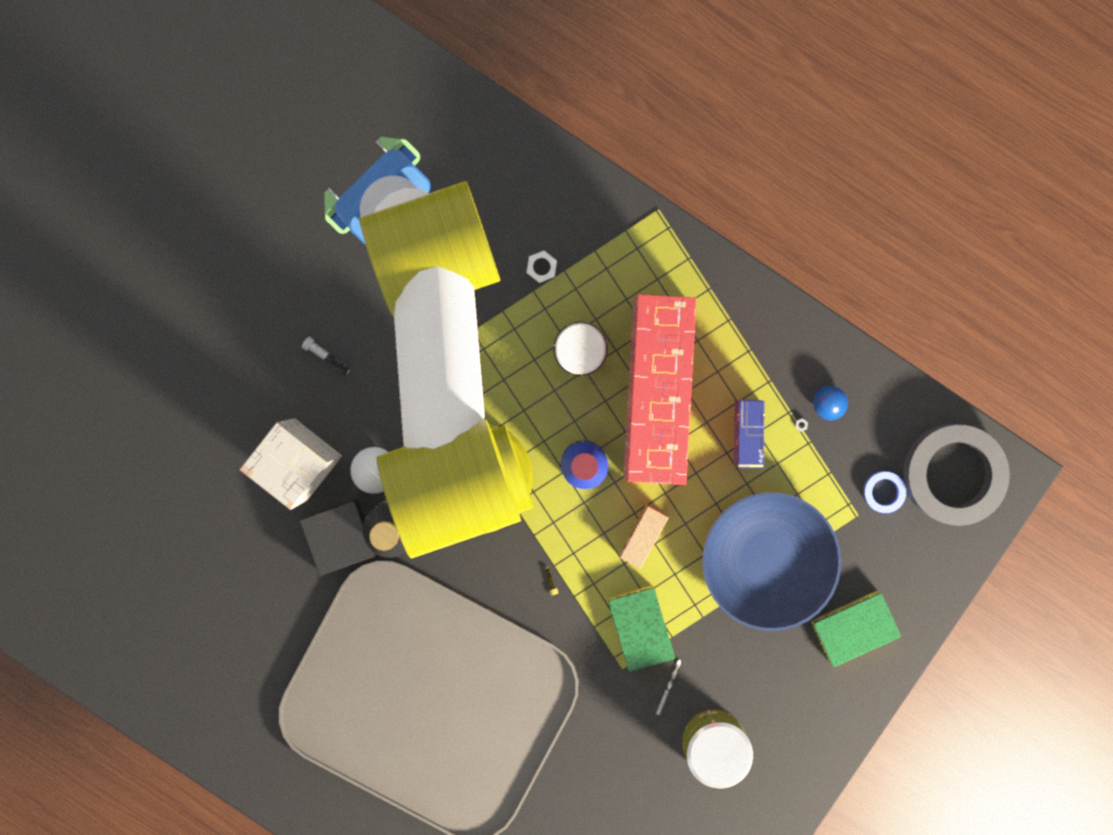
What distance separates the box at pixel <748, 433> from the camera? Answer: approximately 2.84 m
Pick the farther one: the surface at <842, 276> or the can at pixel <717, 749>. Answer: the surface at <842, 276>
Can you measure the jar at pixel <580, 348> to the can at pixel <717, 749>? Answer: approximately 0.48 m
Distance of the jar at pixel <580, 348> from the lens? Answer: approximately 2.78 m
